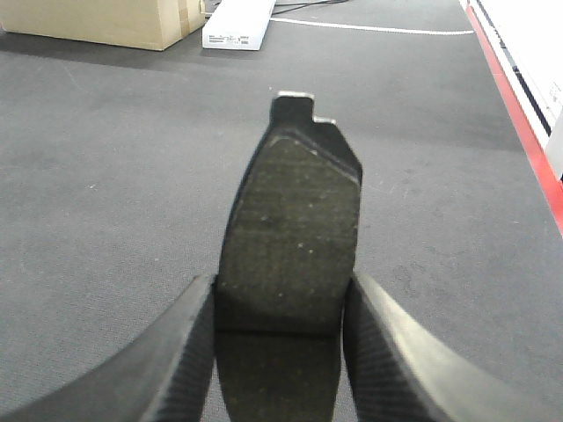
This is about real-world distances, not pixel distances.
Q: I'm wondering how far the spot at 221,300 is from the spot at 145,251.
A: approx. 40.4 centimeters
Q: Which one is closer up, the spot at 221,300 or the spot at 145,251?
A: the spot at 221,300
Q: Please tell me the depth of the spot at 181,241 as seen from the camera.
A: approx. 50.7 centimeters
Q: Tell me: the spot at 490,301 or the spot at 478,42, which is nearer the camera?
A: the spot at 490,301
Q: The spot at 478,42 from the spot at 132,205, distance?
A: approx. 97.1 centimeters
